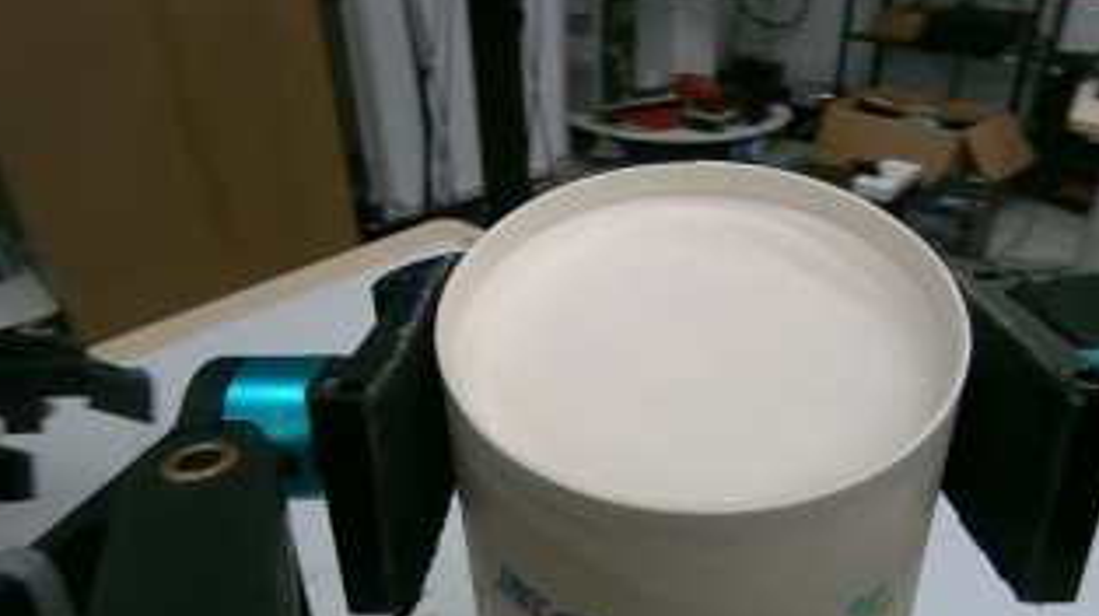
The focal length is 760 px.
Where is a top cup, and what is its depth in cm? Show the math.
Position in the image: (708, 456)
Opposite edges: (457, 477), (943, 461)
Apparent span = √((943 - 457)² + (477 - 461)²) = 486 px
Actual span ≈ 5.1 cm
Depth = focal length · actual span / apparent span = 760 · 5.1 / 486 = 8.0 cm
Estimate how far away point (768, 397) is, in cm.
7.9
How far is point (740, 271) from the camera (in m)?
0.092
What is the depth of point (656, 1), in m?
3.127
